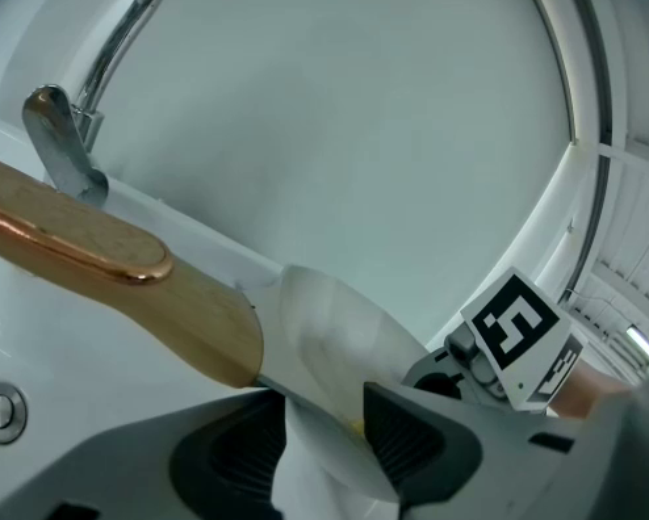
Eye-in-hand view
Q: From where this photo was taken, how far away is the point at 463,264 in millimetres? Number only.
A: 715
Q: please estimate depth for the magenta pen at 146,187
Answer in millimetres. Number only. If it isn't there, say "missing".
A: missing
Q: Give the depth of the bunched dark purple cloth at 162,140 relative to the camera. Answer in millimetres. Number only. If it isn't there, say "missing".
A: missing
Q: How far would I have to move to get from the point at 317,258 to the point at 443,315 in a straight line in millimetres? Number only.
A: 746
